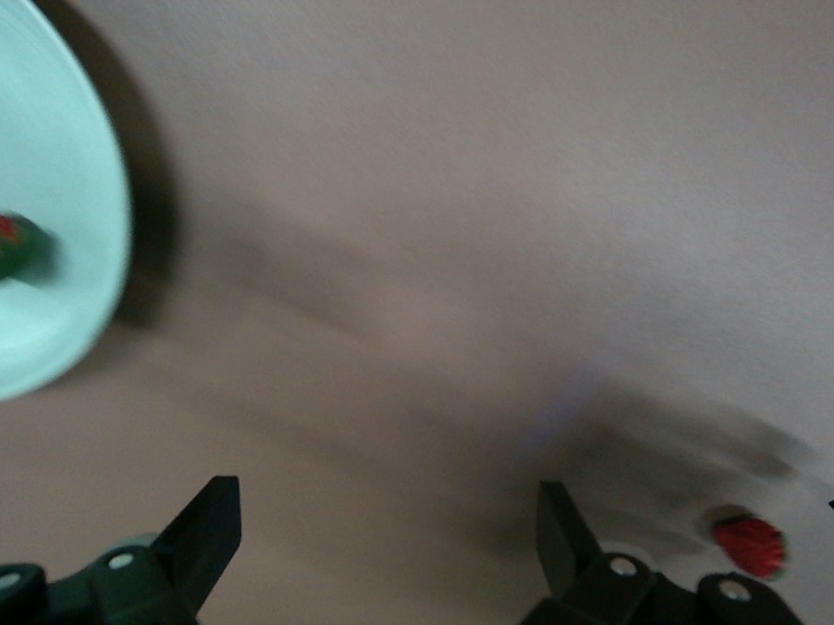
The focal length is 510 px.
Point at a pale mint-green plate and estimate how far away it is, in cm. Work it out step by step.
Pixel: (61, 169)
Edge pixels: (65, 46), (65, 371)
Size in the image = 371 - 46 = 325 px
Actual size ~ 13.4 cm
Distance = focal length * actual size / size in the image = 510 * 13.4 / 325 = 21.0 cm
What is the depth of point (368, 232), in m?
0.232
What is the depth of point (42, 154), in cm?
21.2
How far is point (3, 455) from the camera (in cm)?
26.6
